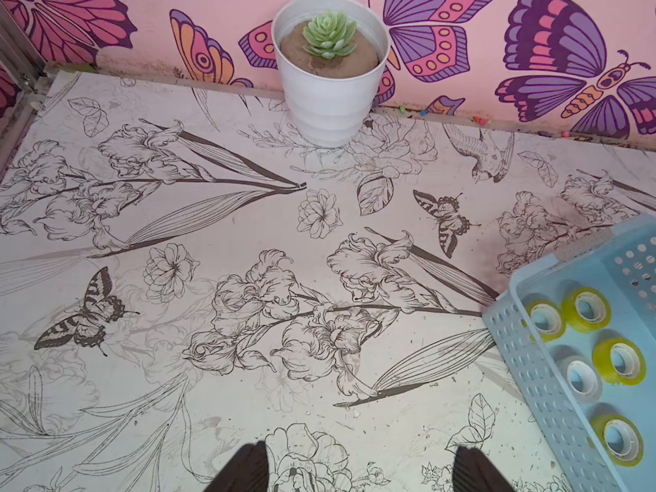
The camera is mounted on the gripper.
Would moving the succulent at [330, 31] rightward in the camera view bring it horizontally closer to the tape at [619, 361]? yes
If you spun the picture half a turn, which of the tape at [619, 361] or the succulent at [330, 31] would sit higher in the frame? the tape
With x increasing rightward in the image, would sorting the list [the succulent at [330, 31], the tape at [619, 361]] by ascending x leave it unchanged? yes
